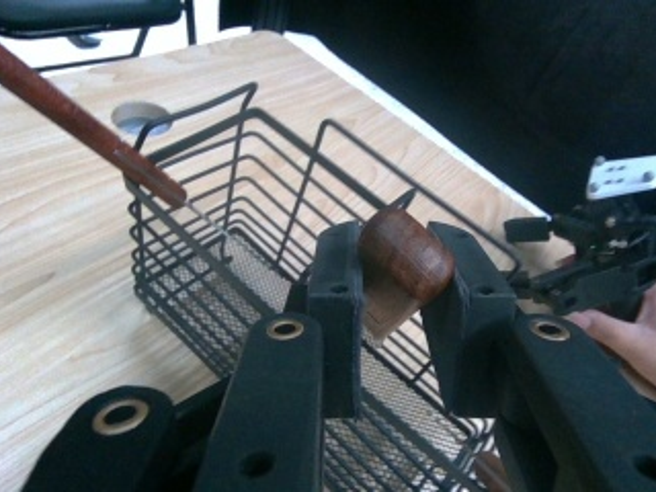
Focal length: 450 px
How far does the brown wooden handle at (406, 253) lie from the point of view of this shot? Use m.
0.085 metres.
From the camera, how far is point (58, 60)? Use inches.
Somewhere near 49.5 inches.
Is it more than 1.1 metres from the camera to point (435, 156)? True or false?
False
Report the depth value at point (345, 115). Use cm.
49.0 centimetres from the camera.
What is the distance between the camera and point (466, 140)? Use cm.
About 132.4 centimetres from the camera.
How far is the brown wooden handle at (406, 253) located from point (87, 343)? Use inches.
Somewhere around 9.6 inches.
